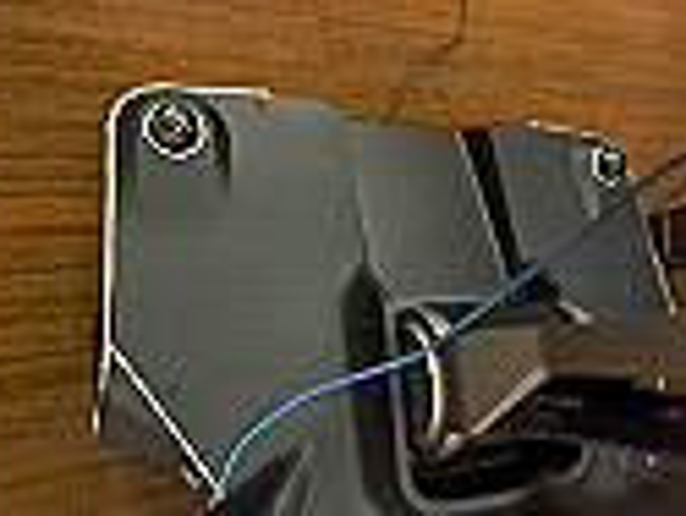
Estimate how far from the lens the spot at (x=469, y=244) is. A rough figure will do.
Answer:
58 centimetres
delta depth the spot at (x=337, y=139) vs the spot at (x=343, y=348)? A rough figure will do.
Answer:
8 centimetres
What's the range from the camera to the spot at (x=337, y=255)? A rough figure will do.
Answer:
48 centimetres
